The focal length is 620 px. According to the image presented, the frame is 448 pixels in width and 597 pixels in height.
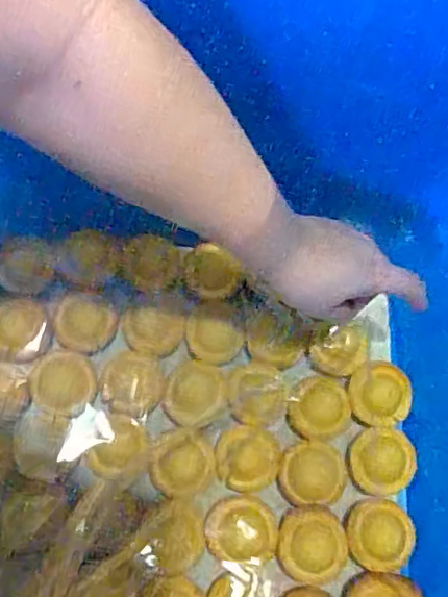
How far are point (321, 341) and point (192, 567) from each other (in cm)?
24.6

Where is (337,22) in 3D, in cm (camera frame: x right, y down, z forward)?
(7.1, -17.5, 39.3)

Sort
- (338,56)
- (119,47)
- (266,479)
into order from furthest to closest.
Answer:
(266,479), (338,56), (119,47)

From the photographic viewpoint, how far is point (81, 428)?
60.1cm

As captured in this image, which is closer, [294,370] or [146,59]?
[146,59]

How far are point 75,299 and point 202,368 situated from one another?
5.74 inches

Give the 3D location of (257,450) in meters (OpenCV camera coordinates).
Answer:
(0.033, 0.149, 0.610)

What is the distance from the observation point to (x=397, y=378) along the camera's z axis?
2.040 feet

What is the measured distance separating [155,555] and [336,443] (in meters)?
0.201

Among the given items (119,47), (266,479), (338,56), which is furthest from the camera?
(266,479)

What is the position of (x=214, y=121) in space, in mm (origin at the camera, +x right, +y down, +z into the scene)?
(-6, -102, 355)

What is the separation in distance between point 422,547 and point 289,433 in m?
0.206

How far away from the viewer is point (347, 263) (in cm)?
48.3

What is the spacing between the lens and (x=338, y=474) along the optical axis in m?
0.597

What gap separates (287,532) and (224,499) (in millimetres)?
65

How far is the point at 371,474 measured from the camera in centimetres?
60.4

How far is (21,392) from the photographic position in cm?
59.4

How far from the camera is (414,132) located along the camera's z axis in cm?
47.6

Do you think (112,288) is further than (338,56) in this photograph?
Yes

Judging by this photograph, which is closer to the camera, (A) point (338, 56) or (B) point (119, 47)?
(B) point (119, 47)

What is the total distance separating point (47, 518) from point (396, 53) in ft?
1.583

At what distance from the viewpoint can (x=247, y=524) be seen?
0.583 metres

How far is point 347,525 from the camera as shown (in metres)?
0.586
